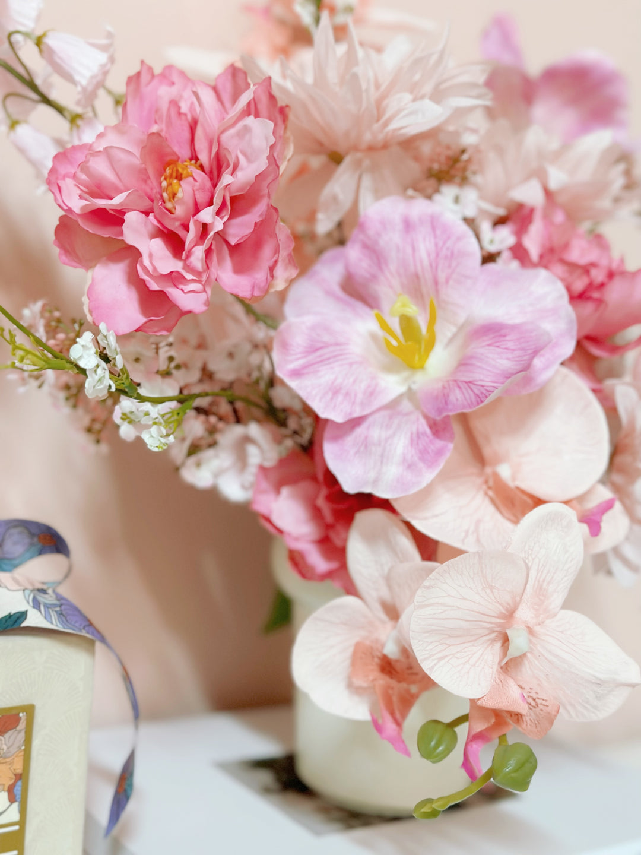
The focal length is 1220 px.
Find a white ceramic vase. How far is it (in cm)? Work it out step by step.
Location: (359, 744)
Edges: (274, 538), (410, 813)
Size in pixels = √((410 − 274)² + (813 − 538)²) = 307 px
Real size ≈ 13.4 cm
Depth = focal length × real size / size in pixels = 1220 × 13.4 / 307 = 53.3 cm
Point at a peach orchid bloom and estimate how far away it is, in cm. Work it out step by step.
Location: (367, 633)
Edges: (357, 720), (384, 511)
Size in pixels = √((384 − 357)² + (720 − 511)²) = 211 px
Real size ≈ 8.3 cm
Depth = focal length × real size / size in pixels = 1220 × 8.3 / 211 = 48.0 cm
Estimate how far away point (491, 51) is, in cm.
62.3
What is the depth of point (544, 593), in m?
0.434
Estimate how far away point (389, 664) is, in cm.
48.0
